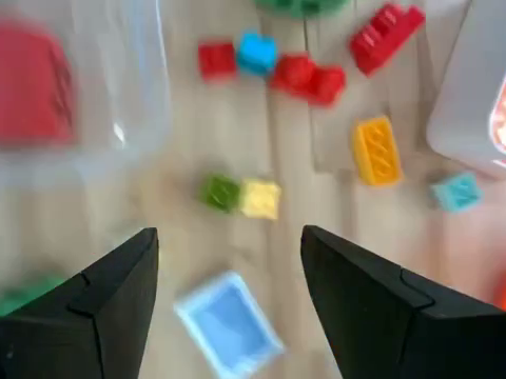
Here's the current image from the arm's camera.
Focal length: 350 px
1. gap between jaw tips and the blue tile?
About 24.0 cm from the blue tile.
